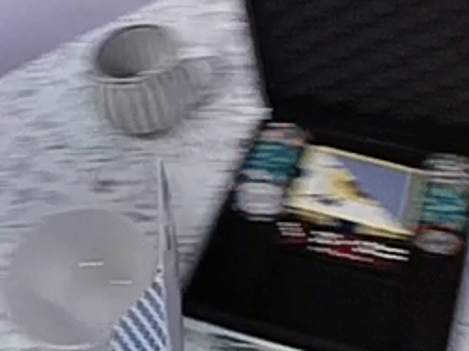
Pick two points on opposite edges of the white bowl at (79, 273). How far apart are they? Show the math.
Real size ≈ 11.1 cm
Edges: (28, 338), (121, 214)
Size in the image = √((121 − 28)² + (338 − 214)²) = 155 px
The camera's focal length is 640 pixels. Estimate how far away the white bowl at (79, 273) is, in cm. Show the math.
Distance = focal length × real size / size in the image = 640 × 11.1 / 155 = 45.8 cm
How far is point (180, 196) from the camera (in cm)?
54.5
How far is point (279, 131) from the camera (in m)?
0.521
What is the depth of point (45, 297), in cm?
46.8
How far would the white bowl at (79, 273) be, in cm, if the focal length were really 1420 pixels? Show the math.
Distance = focal length × real size / size in the image = 1420 × 11.1 / 155 = 101.7 cm
